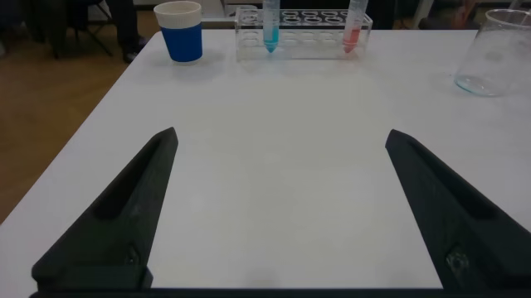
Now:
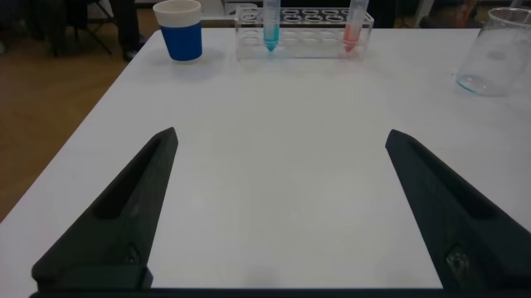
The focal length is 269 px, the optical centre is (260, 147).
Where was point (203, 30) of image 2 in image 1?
[203, 31]
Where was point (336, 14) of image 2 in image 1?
[335, 16]
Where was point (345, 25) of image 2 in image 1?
[344, 26]
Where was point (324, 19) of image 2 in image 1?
[324, 20]
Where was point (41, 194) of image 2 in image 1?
[43, 194]
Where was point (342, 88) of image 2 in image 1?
[341, 89]
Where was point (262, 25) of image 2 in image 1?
[262, 26]
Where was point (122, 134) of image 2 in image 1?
[122, 135]
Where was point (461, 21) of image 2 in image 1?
[460, 23]
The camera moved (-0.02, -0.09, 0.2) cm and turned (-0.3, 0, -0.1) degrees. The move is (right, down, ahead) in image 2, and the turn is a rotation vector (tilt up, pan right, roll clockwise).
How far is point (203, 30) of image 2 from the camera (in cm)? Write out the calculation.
Match in image 1: (203, 31)
Lens distortion: small
Without the rotation = (203, 31) rotated by (0.3, 0, 0.1) degrees = (203, 29)
Parallax in y = 29 - 30 = -1 px, too small to triangulate
Depth: about 59.7 cm
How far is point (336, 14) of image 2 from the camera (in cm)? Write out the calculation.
Match in image 1: (335, 16)
Lens distortion: small
Without the rotation = (335, 16) rotated by (0.3, 0, 0.1) degrees = (335, 14)
Parallax in x = 335 - 336 = -1 px, too small to triangulate
Depth: about 49.7 cm
